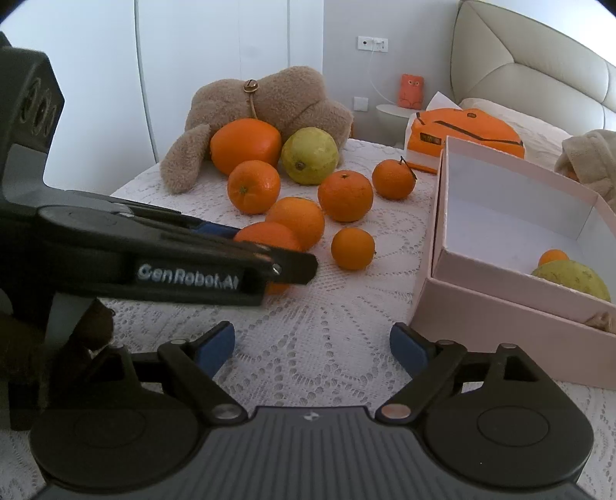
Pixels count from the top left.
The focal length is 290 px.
### i need the depth for the spot at (181, 73)
~22.2 in.

### Is the spot at (514, 173) nearer to the camera than the spot at (140, 98), or the other way round?
The spot at (514, 173).

### Tell me which of the spot at (91, 95) and the spot at (364, 334) sits nearer to the lens.
The spot at (364, 334).

### How far does the camera sit from the spot at (233, 315)?
~6.6 in.

### In this picture, how far from the camera is the spot at (137, 324)?
~6.2 in.

### how far is the spot at (91, 95) from the spot at (137, 324) in real life
~20.9 in.

### If you measured straight from the spot at (514, 173) to the spot at (140, 98) with a ruler, what would you get?
~27.7 in.

